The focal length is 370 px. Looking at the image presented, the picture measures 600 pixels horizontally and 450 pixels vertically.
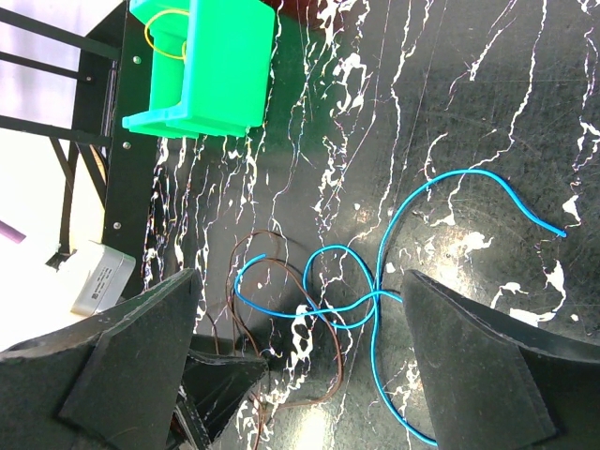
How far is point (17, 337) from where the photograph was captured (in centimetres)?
66.2

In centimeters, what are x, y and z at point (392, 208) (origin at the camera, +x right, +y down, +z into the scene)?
(5.7, -1.3, 23.6)

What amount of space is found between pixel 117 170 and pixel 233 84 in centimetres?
20.1

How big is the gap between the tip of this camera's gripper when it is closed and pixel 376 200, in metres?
0.114

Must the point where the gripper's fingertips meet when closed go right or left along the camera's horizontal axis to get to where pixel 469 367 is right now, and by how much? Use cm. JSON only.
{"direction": "right", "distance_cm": 4.2}

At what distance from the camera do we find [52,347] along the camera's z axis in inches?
2.76

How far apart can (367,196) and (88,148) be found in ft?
1.070

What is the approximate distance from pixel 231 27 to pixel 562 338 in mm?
300

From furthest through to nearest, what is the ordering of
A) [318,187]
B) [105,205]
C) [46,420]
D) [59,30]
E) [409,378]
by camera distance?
[105,205]
[59,30]
[318,187]
[409,378]
[46,420]

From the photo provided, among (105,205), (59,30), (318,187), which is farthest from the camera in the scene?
(105,205)

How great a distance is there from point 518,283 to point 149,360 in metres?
0.172

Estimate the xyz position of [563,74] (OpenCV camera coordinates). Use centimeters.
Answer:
(12.3, -7.3, 17.1)

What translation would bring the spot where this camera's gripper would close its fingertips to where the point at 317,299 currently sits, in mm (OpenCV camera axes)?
(12, 34, 131)

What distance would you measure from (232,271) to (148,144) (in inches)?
7.85

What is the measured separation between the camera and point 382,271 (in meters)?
0.240

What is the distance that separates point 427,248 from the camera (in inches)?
8.58

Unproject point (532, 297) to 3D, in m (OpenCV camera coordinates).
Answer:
(0.113, 0.034, 0.179)

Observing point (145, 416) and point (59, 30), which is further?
point (59, 30)

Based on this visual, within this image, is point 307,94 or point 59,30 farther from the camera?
point 59,30

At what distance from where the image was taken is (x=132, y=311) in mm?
97

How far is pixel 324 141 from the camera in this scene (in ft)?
0.912

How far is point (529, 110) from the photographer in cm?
18.2

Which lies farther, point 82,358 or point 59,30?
point 59,30

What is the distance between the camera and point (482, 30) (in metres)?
0.198

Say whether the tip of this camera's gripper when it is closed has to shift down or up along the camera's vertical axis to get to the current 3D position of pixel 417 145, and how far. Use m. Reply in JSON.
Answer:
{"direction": "up", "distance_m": 0.070}

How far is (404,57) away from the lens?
0.760 ft

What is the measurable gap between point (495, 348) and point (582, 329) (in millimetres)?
125
